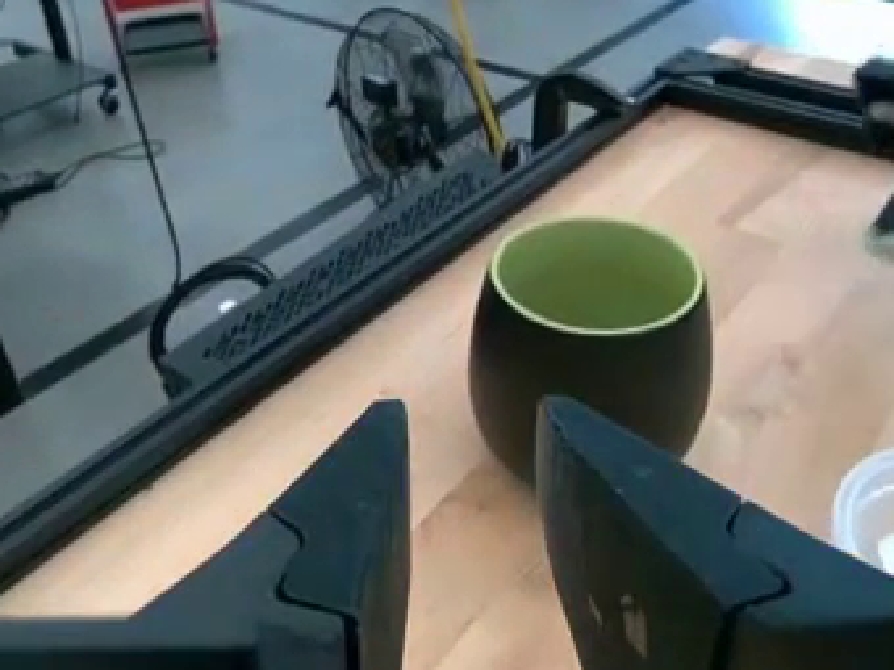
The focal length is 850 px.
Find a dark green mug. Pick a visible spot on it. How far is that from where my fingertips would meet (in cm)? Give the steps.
Where the fingertips would meet: pixel (464, 425), depth ≈ 11.0 cm
Dark green mug: pixel (621, 332), depth ≈ 31.5 cm
Ahead = object depth - fingertip depth = 31.5 - 11.0 = 20.5 cm
Right of the fingertips ≈ 7.7 cm
Down from the fingertips ≈ 0.2 cm
Straight-line distance = √(ahead² + right² + down²) = √(20.5² + 7.7² + 0.2²) = 21.9 cm
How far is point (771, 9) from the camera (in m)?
3.639
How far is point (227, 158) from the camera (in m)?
2.622
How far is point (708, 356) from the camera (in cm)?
34.3
